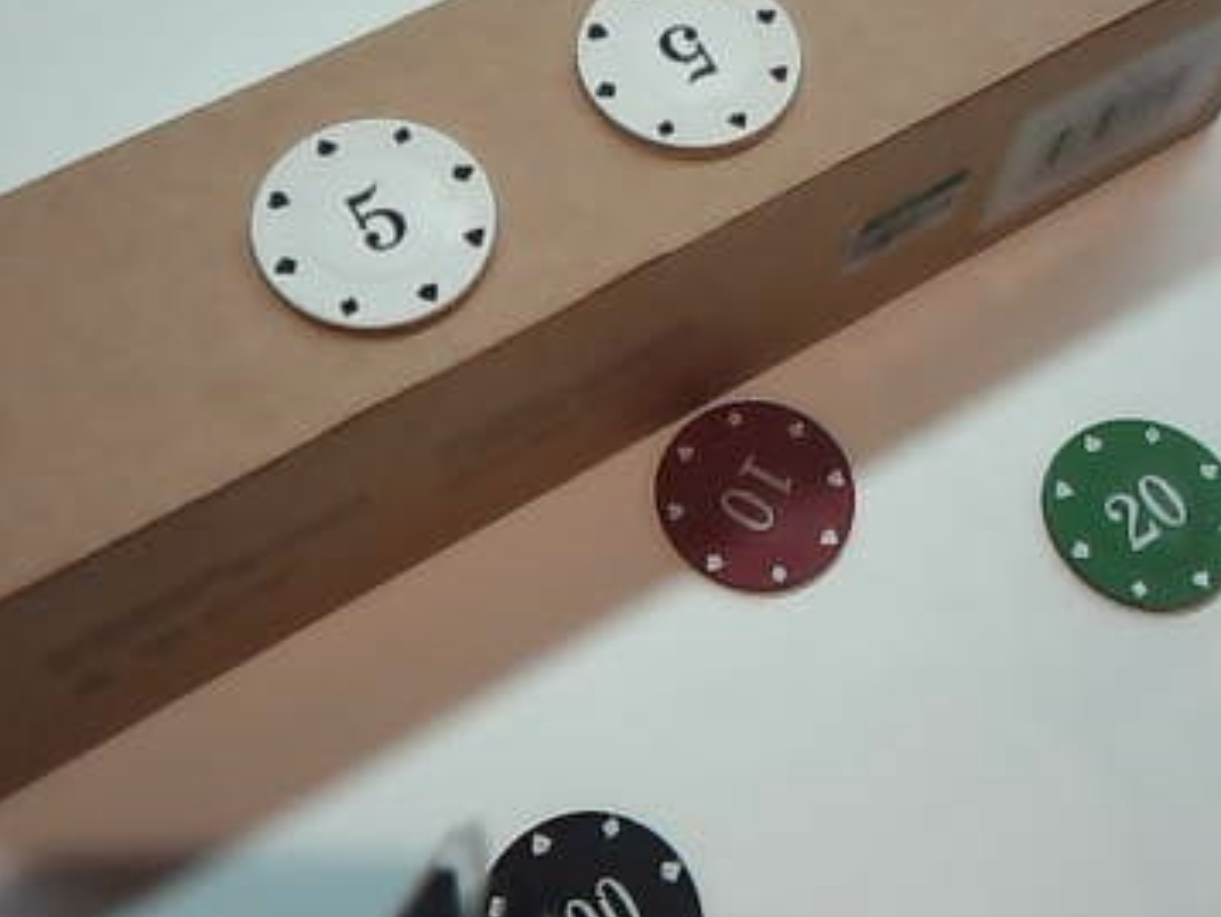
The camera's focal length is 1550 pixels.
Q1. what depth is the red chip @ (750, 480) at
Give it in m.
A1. 0.300

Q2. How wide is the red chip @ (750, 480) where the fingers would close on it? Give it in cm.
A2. 3.8

